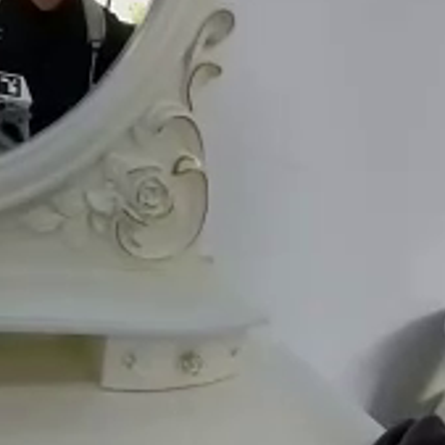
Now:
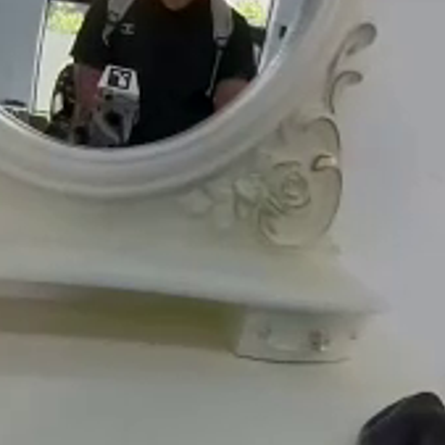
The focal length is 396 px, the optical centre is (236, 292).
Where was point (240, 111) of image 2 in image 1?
[86, 114]
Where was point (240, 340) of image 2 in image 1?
[104, 371]
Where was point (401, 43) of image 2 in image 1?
[264, 34]
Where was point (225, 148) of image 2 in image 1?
[70, 157]
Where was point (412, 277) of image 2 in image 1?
[297, 278]
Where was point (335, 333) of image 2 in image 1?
[210, 351]
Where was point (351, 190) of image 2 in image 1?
[218, 194]
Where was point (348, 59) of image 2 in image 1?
[206, 50]
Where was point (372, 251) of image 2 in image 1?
[251, 255]
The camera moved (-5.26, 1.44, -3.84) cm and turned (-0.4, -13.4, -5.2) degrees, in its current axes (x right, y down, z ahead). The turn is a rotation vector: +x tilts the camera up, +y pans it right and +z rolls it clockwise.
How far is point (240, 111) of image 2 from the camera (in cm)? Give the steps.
Match in image 1: (86, 114)
Lens distortion: too large to triangulate
Depth ≈ 43.3 cm
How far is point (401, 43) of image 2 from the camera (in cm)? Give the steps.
Match in image 1: (264, 34)
Lens distortion: too large to triangulate
Depth ≈ 46.2 cm
